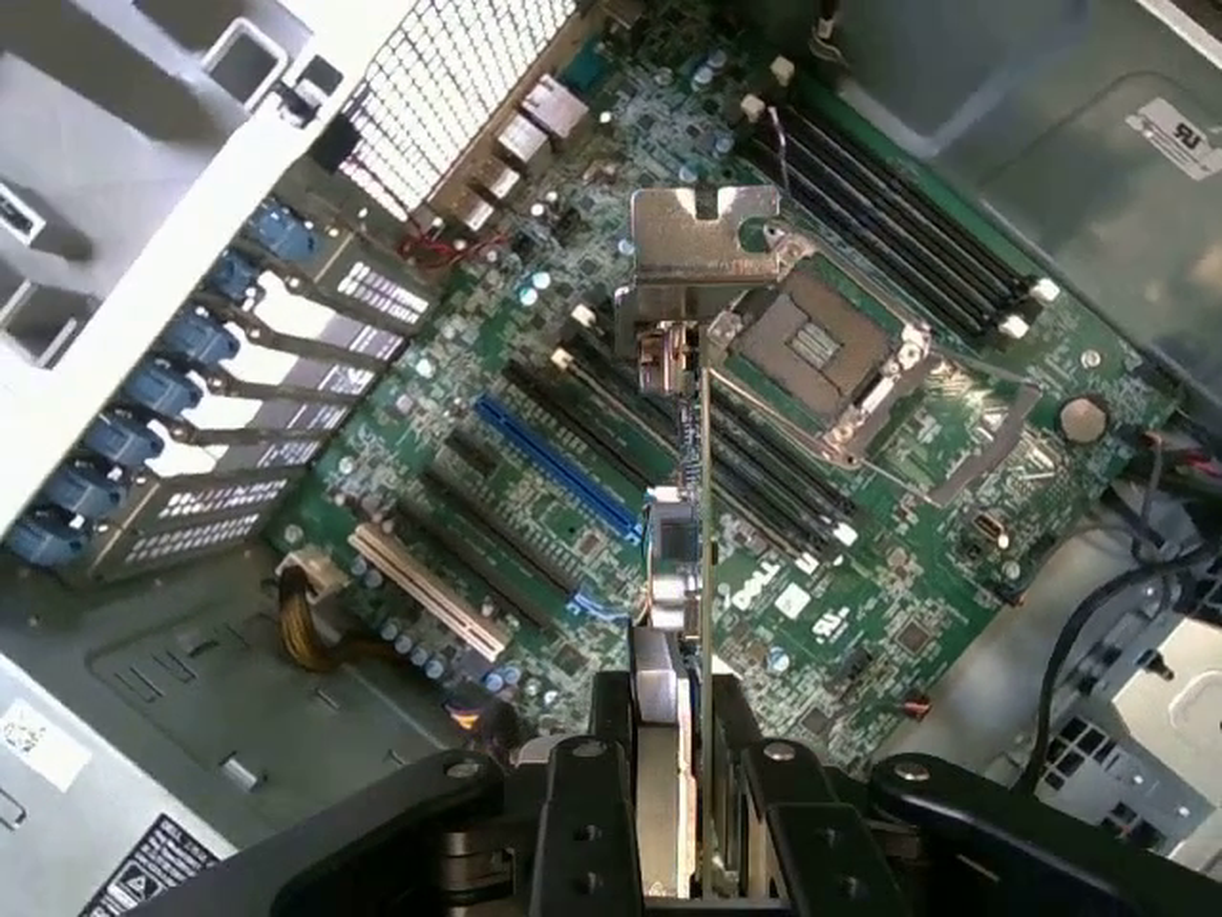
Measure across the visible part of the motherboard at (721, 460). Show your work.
Real size ≈ 28.7 cm
Opposite edges: (469, 256), (961, 653)
Apparent size = √((961 - 469)² + (653 - 256)²) = 632 px
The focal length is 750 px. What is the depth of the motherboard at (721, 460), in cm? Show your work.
Distance from the camera = focal length · real size / apparent size = 750 · 28.7 / 632 = 34.1 cm
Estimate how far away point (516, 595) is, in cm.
34.5
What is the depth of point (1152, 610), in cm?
33.9
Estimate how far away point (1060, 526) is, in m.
0.333
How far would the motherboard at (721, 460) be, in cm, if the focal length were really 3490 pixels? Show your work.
Distance from the camera = focal length · real size / apparent size = 3490 · 28.7 / 632 = 158.5 cm
